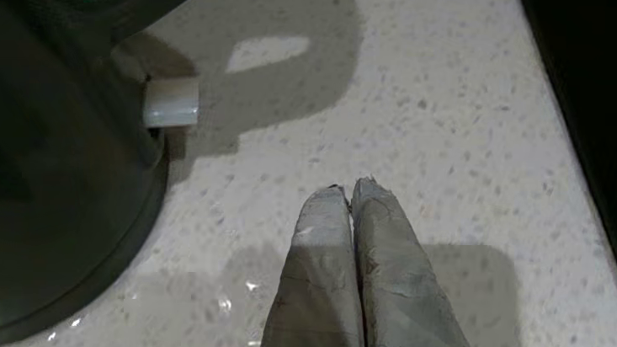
As for the point at <594, 38> and the point at <203, 202>, the farther away is the point at <594, 38>.
The scene depth at the point at <190, 113> is eighteen centimetres.
From where the picture was taken, the point at <327, 162> is about twenty-two centimetres away.
In this image, the depth of the point at <155, 44> is roughly twenty-six centimetres.
The camera sees the point at <366, 280> at a depth of ten centimetres.
The depth of the point at <182, 30> is twenty-six centimetres.
The distance from the point at <190, 113> to the point at <366, 280> is ten centimetres.
